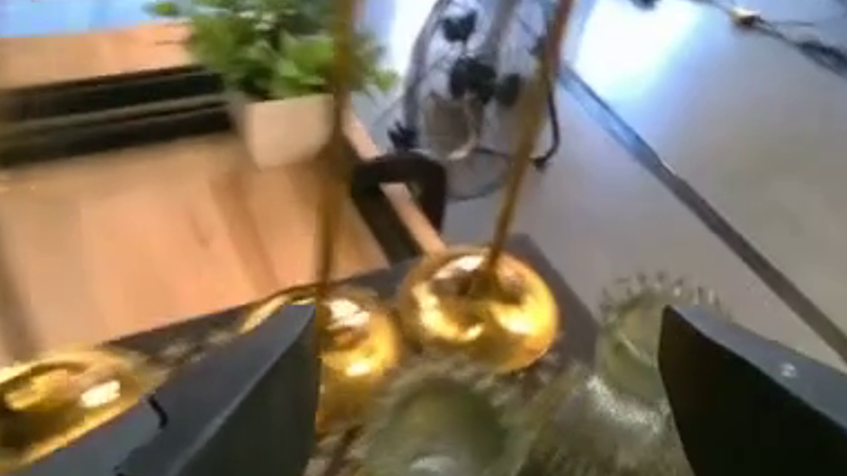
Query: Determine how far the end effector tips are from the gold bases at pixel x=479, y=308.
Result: 18.3 centimeters in a straight line.
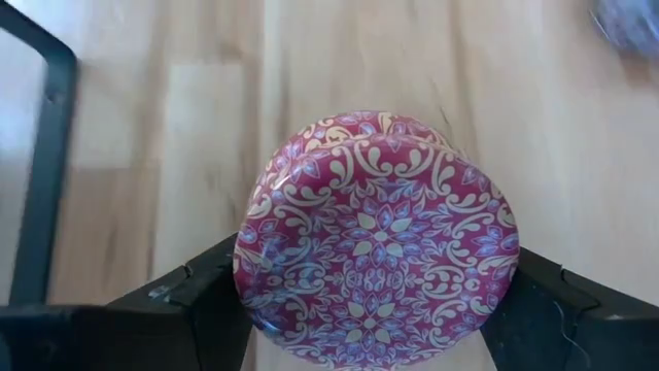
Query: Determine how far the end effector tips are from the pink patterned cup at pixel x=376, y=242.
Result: 4.2 centimeters in a straight line.
